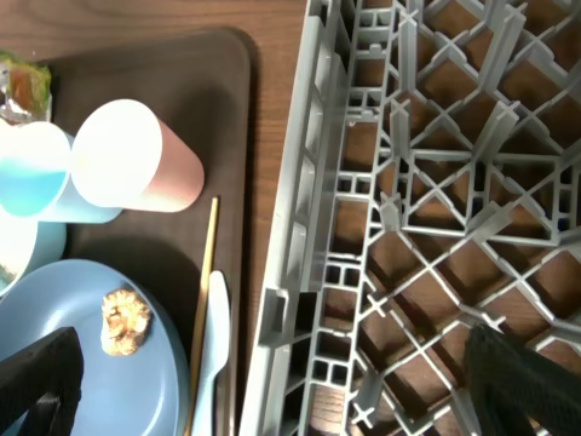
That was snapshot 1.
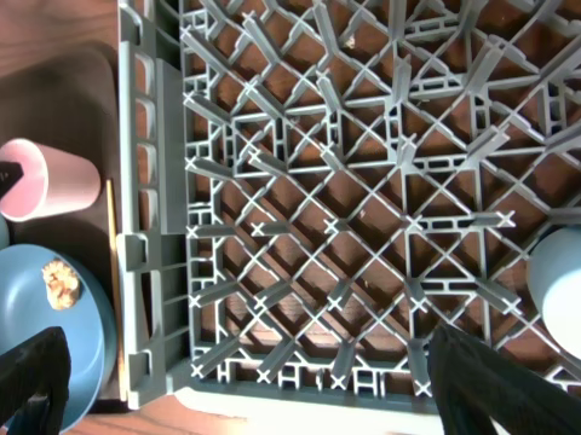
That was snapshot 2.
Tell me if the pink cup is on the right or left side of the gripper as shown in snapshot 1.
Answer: left
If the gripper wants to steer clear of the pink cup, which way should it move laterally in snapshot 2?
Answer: right
